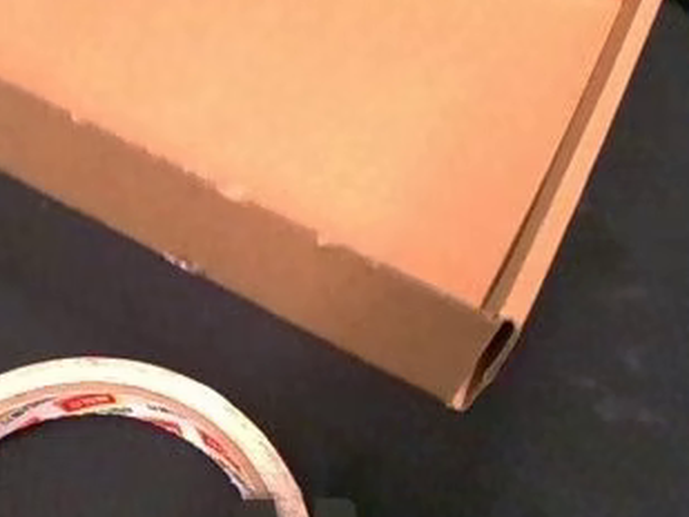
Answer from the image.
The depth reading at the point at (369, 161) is 10in.
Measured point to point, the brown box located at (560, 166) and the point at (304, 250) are 3in apart.
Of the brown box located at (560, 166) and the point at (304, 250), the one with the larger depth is the brown box located at (560, 166).
